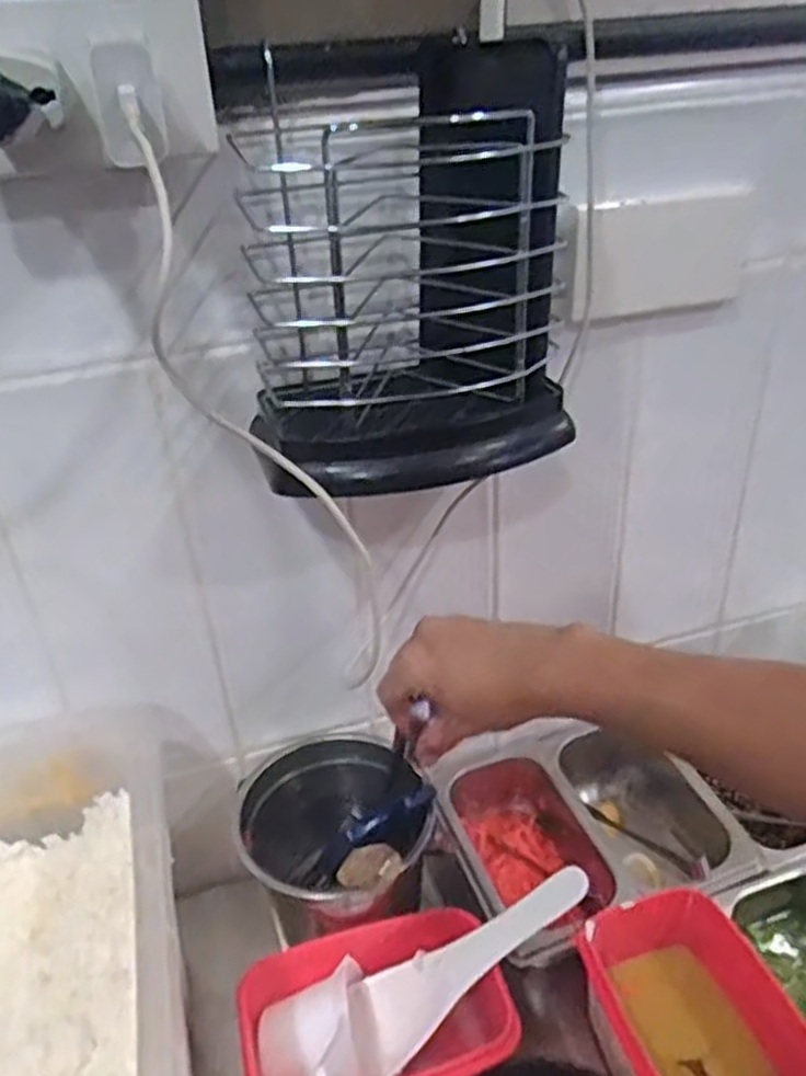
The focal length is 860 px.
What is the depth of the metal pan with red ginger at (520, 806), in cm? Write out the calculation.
Opposite edges: (463, 757), (566, 955)
Real size ≈ 16.8 cm
Size in pixels = sqrt((566 - 463)^2 + (955 - 757)^2) = 223 px
Distance = focal length * real size / size in pixels = 860 * 16.8 / 223 = 64.8 cm
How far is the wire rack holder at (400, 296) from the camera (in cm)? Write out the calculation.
Opposite edges: (433, 38), (430, 490)
Real size ≈ 23.2 cm
Size in pixels = sqrt((433 - 430)^2 + (490 - 38)^2) = 452 px
Distance = focal length * real size / size in pixels = 860 * 23.2 / 452 = 44.1 cm
